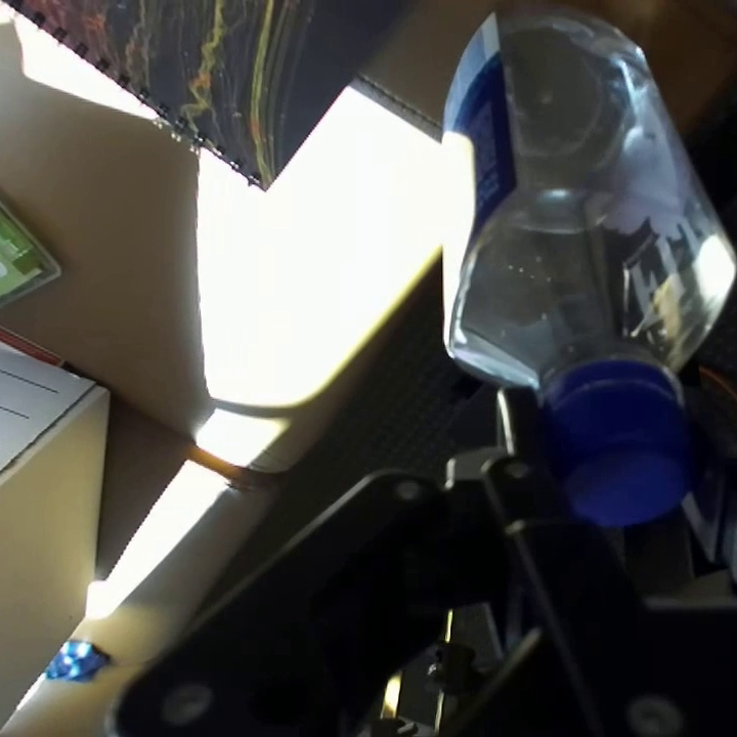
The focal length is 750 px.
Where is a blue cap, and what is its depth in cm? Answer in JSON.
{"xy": [614, 413], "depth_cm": 15.0}
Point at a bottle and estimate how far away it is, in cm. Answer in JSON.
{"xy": [591, 264], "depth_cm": 17.7}
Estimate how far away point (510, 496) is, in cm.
12.0
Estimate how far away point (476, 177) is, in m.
0.195
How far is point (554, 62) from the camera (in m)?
0.211
